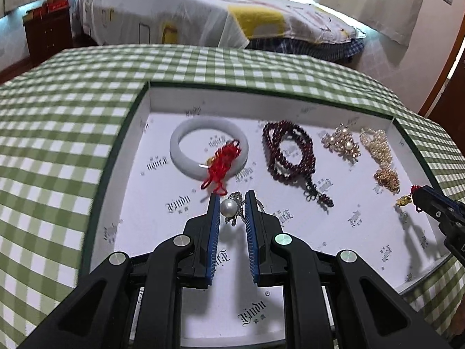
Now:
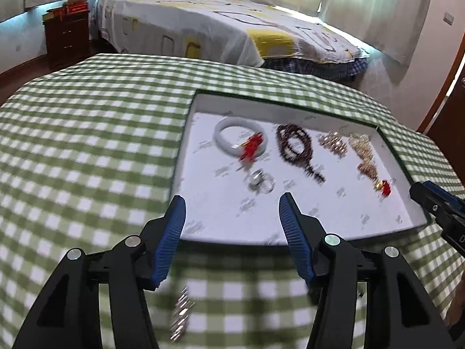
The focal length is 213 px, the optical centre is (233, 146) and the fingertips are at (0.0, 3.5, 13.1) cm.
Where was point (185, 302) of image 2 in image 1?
out of view
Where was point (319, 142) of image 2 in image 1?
[323, 143]
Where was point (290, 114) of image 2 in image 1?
[282, 106]
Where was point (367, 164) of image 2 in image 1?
[387, 171]
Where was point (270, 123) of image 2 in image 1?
[254, 120]
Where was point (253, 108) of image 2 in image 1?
[230, 101]
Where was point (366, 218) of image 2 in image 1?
[388, 253]
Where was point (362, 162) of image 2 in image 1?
[379, 169]
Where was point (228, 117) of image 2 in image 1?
[194, 117]
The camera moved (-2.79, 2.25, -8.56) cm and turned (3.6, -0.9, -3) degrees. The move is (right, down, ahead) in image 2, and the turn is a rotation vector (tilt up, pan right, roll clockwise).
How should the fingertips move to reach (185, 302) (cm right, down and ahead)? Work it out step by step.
Same point in image 1: out of view, so can't triangulate
Estimated depth: about 12.4 cm
Right of the camera: about -3.6 cm
Down from the camera: about 11.6 cm
Offset = (right, down, depth) - fingertips = (-3.6, 11.6, 12.4) - (0.0, 3.5, 13.1) = (-3.6, 8.1, -0.7) cm
Between the fingers? no
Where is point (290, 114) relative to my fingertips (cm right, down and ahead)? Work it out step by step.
Same point in image 1: (282, 106)
Lens distortion: small
With the camera's turn undone = (282, 106) rotated by (-3.6, 0.9, 3) degrees = (287, 122)
Parallax in y = 122 - 114 = 8 px, too small to triangulate
Estimated depth: about 31.2 cm
Right of the camera: about 8.7 cm
Down from the camera: about -4.9 cm
Offset = (right, down, depth) - fingertips = (8.7, -4.9, 31.2) - (0.0, 3.5, 13.1) = (8.7, -8.4, 18.1) cm
Between the fingers? no
